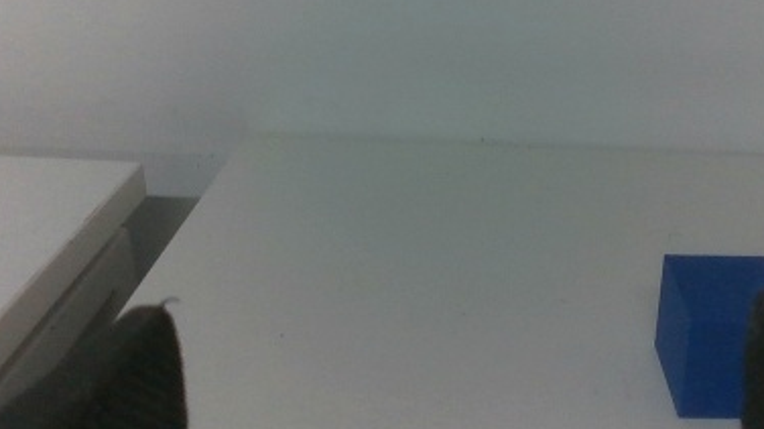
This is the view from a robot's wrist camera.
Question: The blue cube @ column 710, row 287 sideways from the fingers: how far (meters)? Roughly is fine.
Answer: 0.12 m right

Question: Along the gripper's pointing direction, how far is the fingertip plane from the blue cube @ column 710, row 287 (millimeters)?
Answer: about 248 mm

